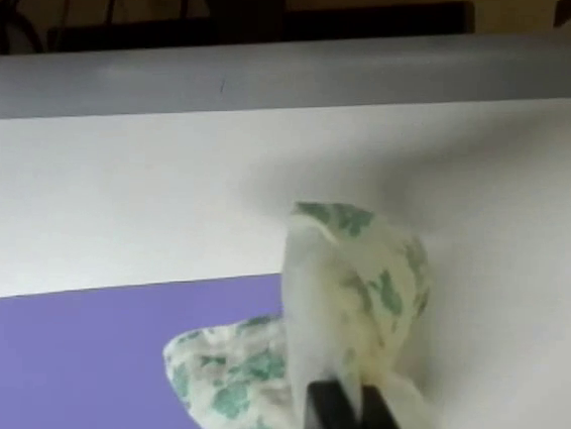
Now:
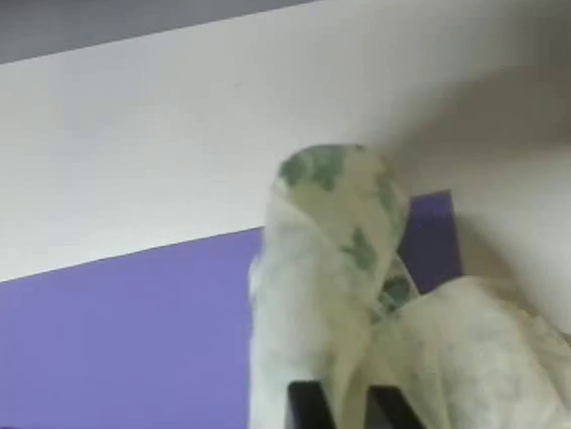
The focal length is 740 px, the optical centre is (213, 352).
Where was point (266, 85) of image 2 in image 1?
[175, 170]
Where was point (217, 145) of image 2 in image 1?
[130, 213]
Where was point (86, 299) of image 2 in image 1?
[4, 327]
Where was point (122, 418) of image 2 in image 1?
out of view
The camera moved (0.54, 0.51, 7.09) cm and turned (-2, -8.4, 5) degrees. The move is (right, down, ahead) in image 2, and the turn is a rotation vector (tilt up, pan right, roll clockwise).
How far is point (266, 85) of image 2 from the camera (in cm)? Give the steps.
Same point in image 1: (175, 170)
Lens distortion: small
Without the rotation = (175, 170) rotated by (2, 8.4, -5) degrees = (267, 141)
Disparity in y = 141 − 85 = 56 px
Pixels from centre = 141 − 352 = -211 px
Depth = (focal length × move down − pixels from centre × move ahead) / disparity = (740 × 0.51 − (-211) × 7.09) / 56 = (377.4 − (-1495.99)) / 56 = 1873.39 / 56 = 33.5 cm
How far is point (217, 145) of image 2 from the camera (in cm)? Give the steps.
Same point in image 1: (130, 213)
Lens distortion: small
Without the rotation = (130, 213) rotated by (2, 8.4, -5) degrees = (226, 190)
Disparity in y = 190 − 145 = 45 px
Pixels from centre = 190 − 352 = -162 px
Depth = (focal length × move down − pixels from centre × move ahead) / disparity = (740 × 0.51 − (-162) × 7.09) / 45 = (377.4 − (-1148.58)) / 45 = 1525.98 / 45 = 33.9 cm
